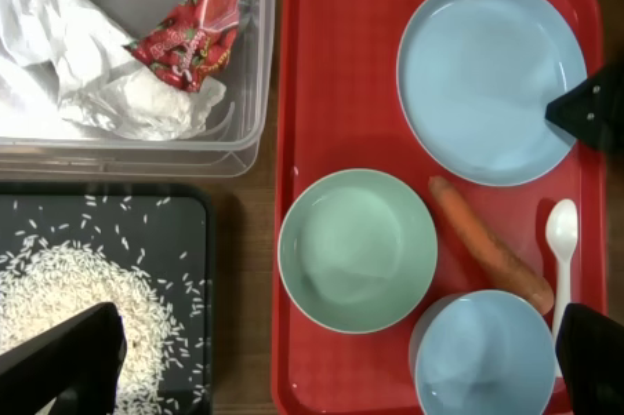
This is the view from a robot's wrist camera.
Query: Shift the hand to face the white tissue at (57, 29): how much over and up or down in inches?
Result: 7.6 left / 1.0 up
Query: how far is the hand from the carrot at (514, 277) at the finger tips
Use inches. Digits only.
Result: 12.2
Query: Tell me how far the end effector's fingertips are from the red wrapper at (182, 50). Use inches. Digits only.
Result: 11.2
Query: Ignoring left-right and up-down, how far ahead of the fingers along the approach axis is the white tissue at (57, 29) in inches? Digits only.
Result: 9.3
